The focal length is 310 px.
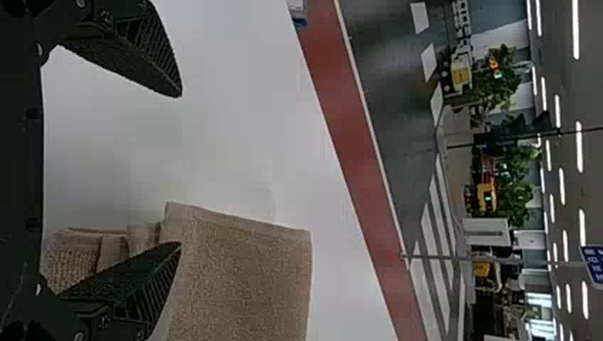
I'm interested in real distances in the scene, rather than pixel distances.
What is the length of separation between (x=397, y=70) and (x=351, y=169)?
221.4cm

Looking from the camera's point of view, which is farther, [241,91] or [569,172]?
[569,172]

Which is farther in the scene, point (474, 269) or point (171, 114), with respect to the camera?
point (474, 269)

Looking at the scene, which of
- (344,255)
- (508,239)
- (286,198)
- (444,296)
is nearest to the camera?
(286,198)

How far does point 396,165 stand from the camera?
3.569 metres

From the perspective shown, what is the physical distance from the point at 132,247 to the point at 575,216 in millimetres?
9750

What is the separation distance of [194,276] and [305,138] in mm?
245

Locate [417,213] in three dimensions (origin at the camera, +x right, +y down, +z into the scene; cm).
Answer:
(152.7, 59.0, 405.8)

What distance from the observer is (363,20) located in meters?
3.260

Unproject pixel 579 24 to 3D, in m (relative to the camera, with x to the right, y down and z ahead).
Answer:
(5.470, -2.848, 6.023)

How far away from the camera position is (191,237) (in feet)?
0.741

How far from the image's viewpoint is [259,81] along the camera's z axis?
0.353 metres

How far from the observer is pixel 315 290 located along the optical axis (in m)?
0.400

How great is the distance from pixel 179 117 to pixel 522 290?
9328 millimetres

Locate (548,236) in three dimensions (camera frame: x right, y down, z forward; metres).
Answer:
(7.323, 2.005, 9.053)

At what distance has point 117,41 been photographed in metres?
0.130

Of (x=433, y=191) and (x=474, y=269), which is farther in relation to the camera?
(x=474, y=269)

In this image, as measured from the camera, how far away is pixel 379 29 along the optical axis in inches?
145.18

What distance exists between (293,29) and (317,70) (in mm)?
1949

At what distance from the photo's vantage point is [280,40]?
398mm

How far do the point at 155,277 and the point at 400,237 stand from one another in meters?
3.488

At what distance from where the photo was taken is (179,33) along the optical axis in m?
0.267

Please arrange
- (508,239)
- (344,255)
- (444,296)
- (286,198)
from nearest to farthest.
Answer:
(286,198) → (344,255) → (444,296) → (508,239)
